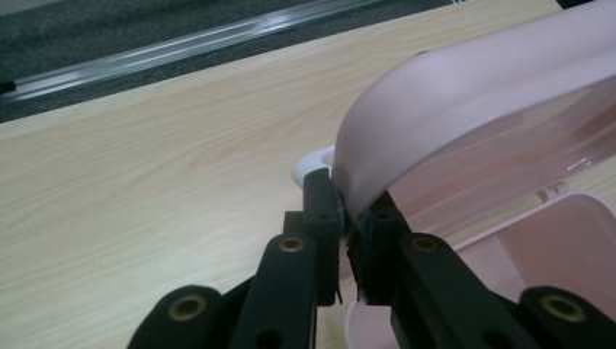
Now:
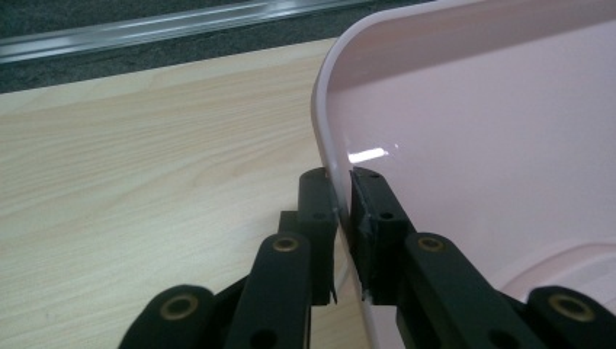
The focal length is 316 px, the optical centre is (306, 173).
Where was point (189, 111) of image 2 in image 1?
[185, 111]
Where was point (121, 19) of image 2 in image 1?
[125, 49]
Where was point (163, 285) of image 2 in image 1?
[175, 241]
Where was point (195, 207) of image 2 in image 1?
[195, 182]
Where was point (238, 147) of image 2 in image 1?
[225, 135]
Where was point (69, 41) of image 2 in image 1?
[79, 74]
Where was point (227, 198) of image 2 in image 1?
[219, 174]
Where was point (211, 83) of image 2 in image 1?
[201, 89]
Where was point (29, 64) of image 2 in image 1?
[49, 98]
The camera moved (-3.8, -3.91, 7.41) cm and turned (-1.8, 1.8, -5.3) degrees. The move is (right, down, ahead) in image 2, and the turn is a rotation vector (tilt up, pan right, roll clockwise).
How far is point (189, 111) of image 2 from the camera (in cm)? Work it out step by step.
In image 1: (185, 111)
Lens distortion: small
With the camera's turn undone = (185, 111) rotated by (1.8, -1.8, 5.3) degrees = (179, 88)
Parallax in y = 88 - 111 = -23 px
Pixels from centre = 88 - 173 = -85 px
Depth = (focal length * move down - pixels from centre * move ahead) / parallax = (316 * (-3.91) - (-85) * 7.41) / (-23) = (-1235.56 - (-629.85)) / (-23) = -605.71 / (-23) = 26.3 cm
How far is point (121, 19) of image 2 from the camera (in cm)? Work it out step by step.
In image 1: (125, 49)
Lens distortion: small
With the camera's turn undone = (125, 49) rotated by (1.8, -1.8, 5.3) degrees = (122, 18)
Parallax in x = 122 - 121 = 1 px, too small to triangulate
Estimated depth: about 100.5 cm
